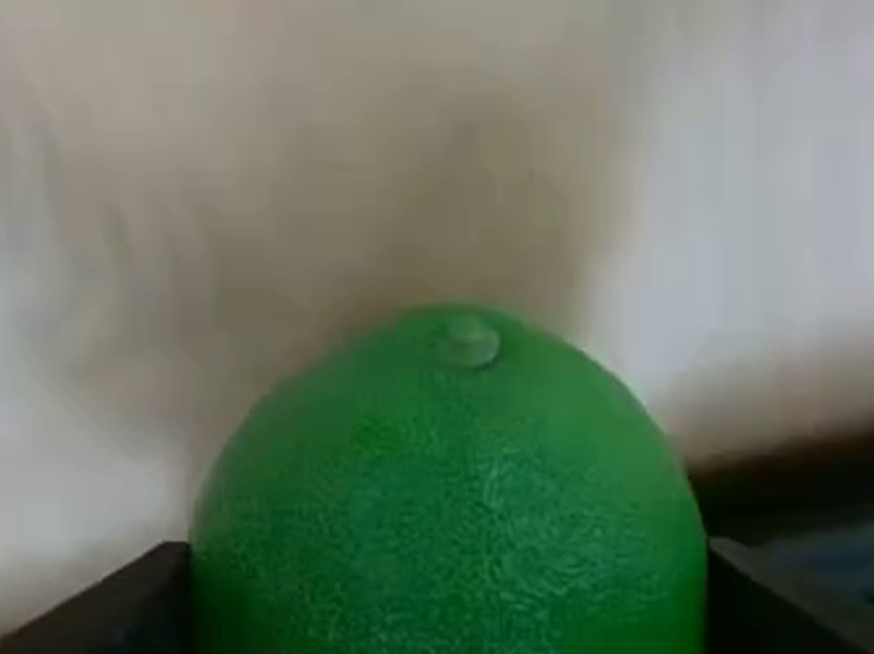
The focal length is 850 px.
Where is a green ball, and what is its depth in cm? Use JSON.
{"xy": [448, 550], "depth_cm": 8.5}
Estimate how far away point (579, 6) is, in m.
0.09
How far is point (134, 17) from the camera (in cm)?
9.6
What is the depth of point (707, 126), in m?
0.11
